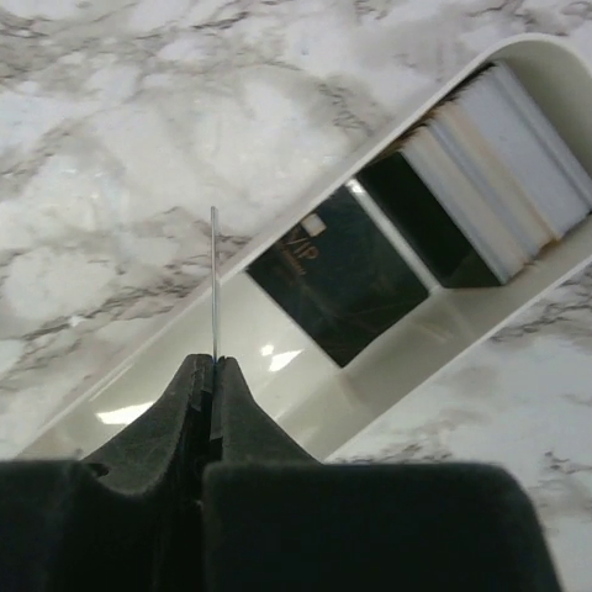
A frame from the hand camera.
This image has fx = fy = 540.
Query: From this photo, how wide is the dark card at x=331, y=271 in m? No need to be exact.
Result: Approximately 0.07m
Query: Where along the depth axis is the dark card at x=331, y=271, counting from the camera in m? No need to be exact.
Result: Approximately 0.31m
